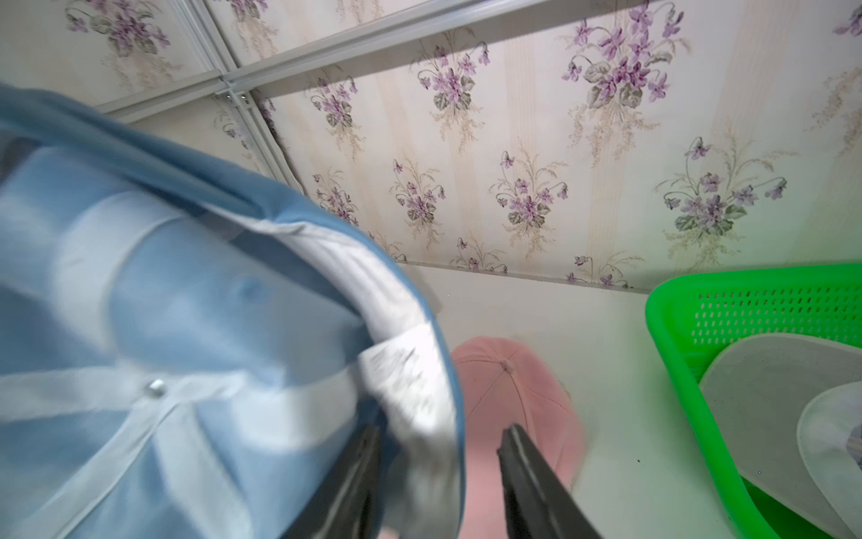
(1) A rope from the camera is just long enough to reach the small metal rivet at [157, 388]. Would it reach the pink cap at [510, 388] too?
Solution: no
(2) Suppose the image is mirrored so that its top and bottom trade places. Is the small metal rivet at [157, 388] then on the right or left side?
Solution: left
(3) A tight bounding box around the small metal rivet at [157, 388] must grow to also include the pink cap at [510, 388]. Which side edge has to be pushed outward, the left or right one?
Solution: right
